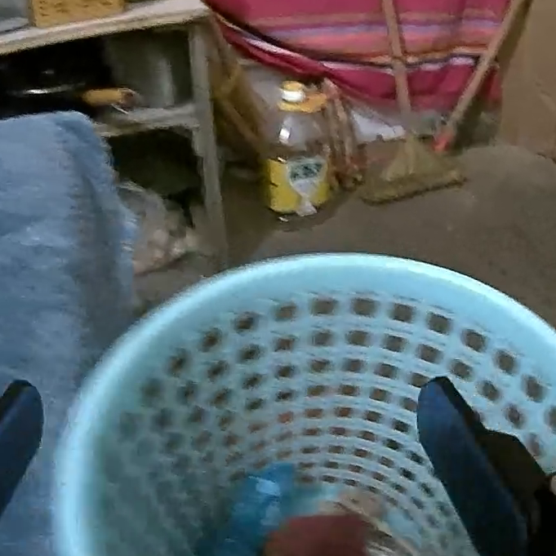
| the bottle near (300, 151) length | 30.7 centimetres |
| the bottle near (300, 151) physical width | 13.7 centimetres |
